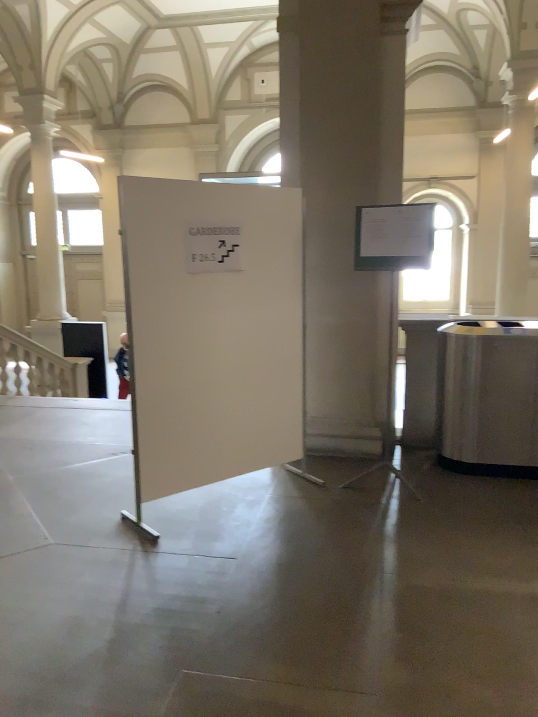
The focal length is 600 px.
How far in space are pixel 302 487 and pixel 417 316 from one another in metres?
1.85

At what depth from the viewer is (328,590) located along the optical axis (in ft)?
8.96

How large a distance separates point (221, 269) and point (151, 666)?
6.95ft

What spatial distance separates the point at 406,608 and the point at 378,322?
7.46ft

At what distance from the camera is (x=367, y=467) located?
169 inches

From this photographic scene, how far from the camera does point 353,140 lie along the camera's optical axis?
423cm

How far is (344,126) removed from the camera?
13.8 ft

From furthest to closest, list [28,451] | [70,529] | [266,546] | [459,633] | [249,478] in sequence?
[28,451]
[249,478]
[70,529]
[266,546]
[459,633]

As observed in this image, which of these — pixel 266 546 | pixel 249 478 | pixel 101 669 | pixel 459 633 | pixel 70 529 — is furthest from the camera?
pixel 249 478

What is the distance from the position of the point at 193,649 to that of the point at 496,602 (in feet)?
4.35

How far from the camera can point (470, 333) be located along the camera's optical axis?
4074mm

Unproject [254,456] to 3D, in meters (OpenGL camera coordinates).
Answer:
(-0.10, -0.65, -3.87)

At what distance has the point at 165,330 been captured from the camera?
3.35m

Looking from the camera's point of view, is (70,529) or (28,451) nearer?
(70,529)

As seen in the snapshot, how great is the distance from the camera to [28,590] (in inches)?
109

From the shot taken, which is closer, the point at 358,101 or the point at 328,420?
the point at 358,101

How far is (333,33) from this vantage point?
414cm

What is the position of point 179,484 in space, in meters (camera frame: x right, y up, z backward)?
(-0.54, -0.77, -3.58)

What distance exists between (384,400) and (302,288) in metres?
1.04

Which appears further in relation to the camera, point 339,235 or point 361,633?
point 339,235

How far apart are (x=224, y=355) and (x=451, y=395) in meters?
1.63

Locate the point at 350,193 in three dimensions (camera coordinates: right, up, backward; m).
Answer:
(0.57, 1.17, -4.29)

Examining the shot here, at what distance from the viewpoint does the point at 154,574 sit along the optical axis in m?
2.89
